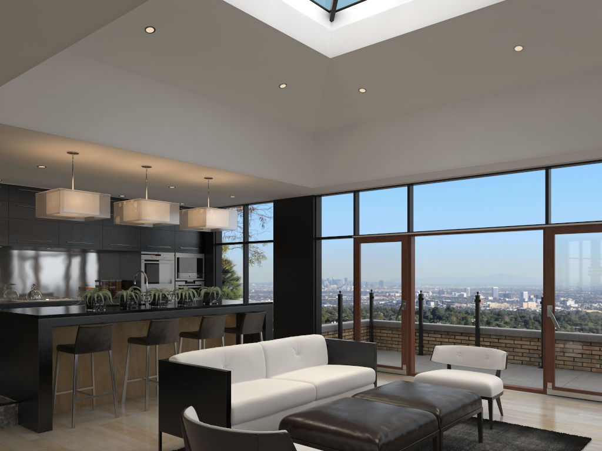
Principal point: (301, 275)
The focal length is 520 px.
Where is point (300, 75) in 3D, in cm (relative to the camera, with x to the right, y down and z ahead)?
(-1, -238, 617)

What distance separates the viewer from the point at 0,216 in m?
7.31

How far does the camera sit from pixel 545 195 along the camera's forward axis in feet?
20.4

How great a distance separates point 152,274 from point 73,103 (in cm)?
460

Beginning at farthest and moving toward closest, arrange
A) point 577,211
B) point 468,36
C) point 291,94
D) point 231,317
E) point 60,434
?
point 231,317, point 291,94, point 577,211, point 468,36, point 60,434

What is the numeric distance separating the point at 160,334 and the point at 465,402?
10.5 feet

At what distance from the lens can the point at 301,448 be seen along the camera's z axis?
2.93 m

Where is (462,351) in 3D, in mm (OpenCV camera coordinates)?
(1729, 815, 5539)

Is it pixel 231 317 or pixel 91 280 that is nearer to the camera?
pixel 231 317

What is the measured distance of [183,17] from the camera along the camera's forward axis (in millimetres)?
4814

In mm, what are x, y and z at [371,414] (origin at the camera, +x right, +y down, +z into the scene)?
(484, 951, 3544)

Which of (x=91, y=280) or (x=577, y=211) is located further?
(x=91, y=280)

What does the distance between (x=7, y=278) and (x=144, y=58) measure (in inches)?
182

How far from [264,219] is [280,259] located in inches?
34.3

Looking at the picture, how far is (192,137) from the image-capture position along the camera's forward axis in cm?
604

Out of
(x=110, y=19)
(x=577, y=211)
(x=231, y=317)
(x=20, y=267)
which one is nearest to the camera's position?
(x=110, y=19)

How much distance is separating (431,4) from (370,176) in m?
2.42

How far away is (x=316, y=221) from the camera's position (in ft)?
27.7

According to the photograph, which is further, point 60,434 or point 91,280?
point 91,280

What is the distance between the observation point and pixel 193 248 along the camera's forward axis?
390 inches

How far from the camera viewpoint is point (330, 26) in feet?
19.3

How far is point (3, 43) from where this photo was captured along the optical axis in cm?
292

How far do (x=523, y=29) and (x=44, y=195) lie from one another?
16.5 ft
